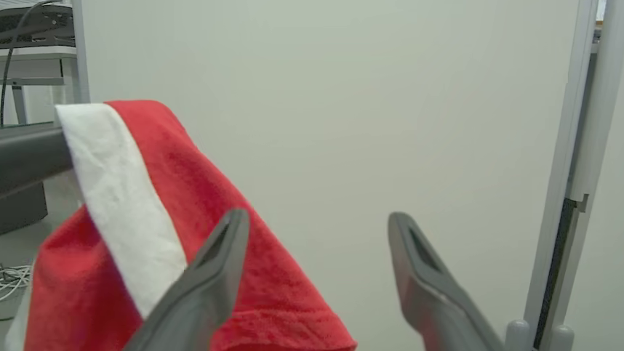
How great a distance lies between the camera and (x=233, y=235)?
96mm

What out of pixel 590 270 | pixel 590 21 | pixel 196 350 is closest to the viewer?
pixel 196 350

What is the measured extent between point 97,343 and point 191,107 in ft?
2.268

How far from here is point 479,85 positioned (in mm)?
616

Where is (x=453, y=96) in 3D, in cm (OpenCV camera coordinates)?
(24.8, -13.9, 63.0)

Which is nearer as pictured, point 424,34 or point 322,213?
point 424,34

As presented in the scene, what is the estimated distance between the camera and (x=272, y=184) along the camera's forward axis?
0.748 metres

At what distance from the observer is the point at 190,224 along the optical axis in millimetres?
140

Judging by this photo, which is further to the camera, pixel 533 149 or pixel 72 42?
pixel 72 42

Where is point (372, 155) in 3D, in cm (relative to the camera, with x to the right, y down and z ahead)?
(11.4, -3.7, 68.5)

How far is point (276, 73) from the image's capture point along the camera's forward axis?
70.4cm

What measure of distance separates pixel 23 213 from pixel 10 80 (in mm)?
1247

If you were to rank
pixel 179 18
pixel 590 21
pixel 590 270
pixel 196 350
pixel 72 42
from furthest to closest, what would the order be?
1. pixel 72 42
2. pixel 179 18
3. pixel 590 270
4. pixel 590 21
5. pixel 196 350

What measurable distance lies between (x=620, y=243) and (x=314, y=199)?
0.564 metres

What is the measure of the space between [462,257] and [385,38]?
1.424ft

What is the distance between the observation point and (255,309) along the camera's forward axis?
14.0 centimetres

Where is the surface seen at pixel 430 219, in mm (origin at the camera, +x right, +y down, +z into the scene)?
(227, 85, 677)

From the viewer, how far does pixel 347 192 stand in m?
0.710

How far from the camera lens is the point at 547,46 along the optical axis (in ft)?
1.901

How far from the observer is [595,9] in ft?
1.814

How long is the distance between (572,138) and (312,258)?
1.741 feet

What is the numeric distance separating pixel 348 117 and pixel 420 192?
0.651 feet

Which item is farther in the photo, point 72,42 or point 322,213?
point 72,42
